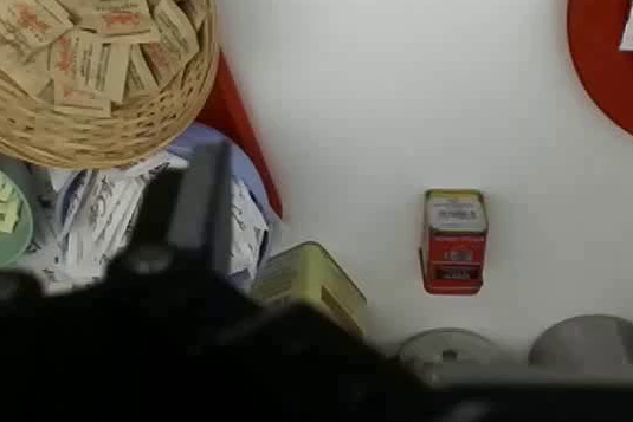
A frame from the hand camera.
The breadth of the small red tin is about 0.048 metres.
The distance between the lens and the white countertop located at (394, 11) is 0.589 metres.
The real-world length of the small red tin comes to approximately 0.083 metres.
